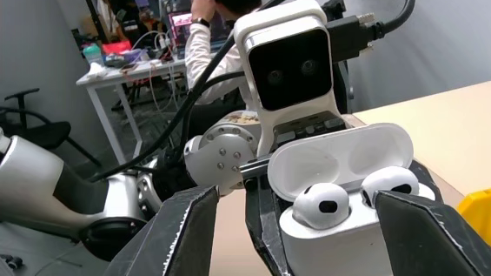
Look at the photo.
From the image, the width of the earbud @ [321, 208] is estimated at 19 millimeters.
